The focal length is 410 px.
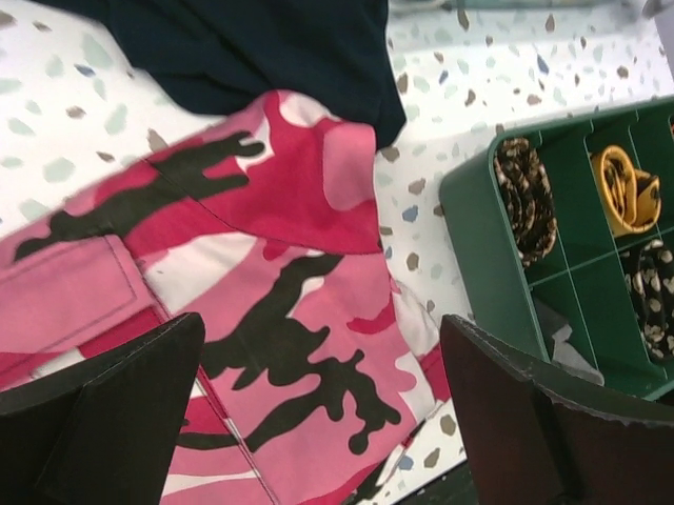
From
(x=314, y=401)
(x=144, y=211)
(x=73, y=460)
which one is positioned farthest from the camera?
(x=314, y=401)

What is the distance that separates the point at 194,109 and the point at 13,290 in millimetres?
164

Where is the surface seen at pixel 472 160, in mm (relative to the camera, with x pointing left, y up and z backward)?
(-101, 75, -322)

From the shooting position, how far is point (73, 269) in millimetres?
235

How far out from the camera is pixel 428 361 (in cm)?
32.6

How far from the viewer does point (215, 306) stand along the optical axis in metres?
0.27

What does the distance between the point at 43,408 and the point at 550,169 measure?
418 mm

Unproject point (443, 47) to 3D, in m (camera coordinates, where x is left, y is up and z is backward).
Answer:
(-0.097, 0.201, -0.393)

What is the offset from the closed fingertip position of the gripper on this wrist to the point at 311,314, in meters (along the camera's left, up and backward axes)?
(0.015, -0.017, -0.146)

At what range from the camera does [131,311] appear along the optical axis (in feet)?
0.78

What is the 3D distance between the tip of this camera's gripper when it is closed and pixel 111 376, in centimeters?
7.3

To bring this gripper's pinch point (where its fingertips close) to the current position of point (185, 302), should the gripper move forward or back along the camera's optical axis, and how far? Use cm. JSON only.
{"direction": "forward", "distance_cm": 11.4}

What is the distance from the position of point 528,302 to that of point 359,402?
0.458ft

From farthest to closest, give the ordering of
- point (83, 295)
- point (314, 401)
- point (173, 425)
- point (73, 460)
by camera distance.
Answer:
point (314, 401), point (83, 295), point (173, 425), point (73, 460)

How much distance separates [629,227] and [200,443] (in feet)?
1.22

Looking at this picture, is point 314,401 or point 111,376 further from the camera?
point 314,401

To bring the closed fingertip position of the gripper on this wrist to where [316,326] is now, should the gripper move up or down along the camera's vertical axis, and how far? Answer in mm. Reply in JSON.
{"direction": "down", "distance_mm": 26}

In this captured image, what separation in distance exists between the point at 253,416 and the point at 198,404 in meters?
0.04

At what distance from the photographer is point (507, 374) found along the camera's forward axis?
91 mm

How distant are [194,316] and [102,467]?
6.1cm

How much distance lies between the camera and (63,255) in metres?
0.24

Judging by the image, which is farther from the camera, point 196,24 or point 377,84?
point 377,84

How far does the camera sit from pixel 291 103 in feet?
0.91

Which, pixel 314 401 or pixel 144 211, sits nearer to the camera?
pixel 144 211

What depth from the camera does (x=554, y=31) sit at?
446 millimetres

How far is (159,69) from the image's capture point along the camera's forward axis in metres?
0.28

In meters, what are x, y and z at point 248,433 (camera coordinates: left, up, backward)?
(0.063, -0.117, -0.267)
